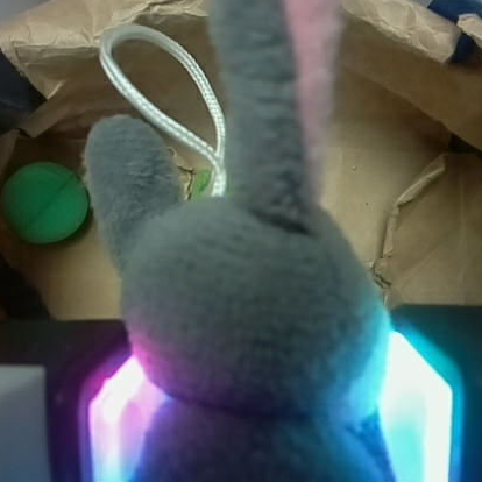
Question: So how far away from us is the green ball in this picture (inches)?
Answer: 7

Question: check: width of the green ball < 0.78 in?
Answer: no

